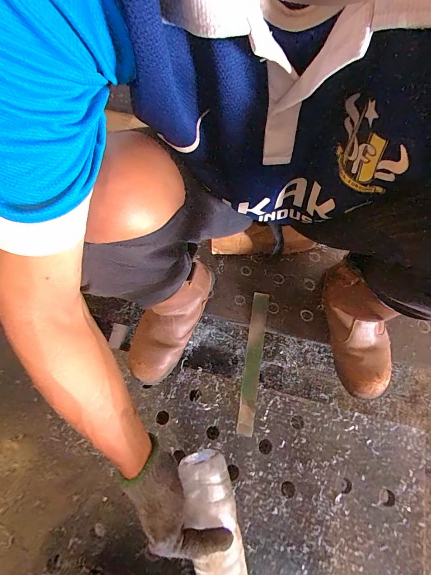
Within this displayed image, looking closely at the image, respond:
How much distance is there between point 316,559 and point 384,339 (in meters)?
0.383

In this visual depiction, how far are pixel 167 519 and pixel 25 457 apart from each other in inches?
15.03

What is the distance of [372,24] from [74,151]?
0.573 ft

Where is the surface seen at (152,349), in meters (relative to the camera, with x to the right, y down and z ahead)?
(-0.116, 0.115, 0.602)

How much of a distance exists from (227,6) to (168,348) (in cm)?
53.2

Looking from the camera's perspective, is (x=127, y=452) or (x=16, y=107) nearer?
(x=16, y=107)

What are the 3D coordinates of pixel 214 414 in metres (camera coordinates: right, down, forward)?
(-0.001, 0.243, 0.619)

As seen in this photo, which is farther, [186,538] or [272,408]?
[272,408]

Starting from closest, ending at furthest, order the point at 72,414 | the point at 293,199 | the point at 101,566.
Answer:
the point at 72,414
the point at 293,199
the point at 101,566

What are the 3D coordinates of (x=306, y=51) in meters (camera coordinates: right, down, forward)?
(0.055, -0.142, 0.182)

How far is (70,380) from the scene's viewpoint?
0.933 ft

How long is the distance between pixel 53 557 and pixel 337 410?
1.779 feet

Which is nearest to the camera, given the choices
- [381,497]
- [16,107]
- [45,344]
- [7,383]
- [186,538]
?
[16,107]

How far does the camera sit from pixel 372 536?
53.6 cm

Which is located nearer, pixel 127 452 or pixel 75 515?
pixel 127 452

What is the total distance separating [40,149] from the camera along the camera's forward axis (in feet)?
0.597

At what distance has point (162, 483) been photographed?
0.383 meters

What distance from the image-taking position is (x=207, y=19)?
0.483ft

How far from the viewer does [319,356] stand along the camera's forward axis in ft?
3.203

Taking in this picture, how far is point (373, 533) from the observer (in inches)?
21.14

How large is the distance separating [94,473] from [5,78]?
63.5 centimetres

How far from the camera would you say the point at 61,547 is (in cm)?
55.7

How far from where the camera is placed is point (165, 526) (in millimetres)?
369
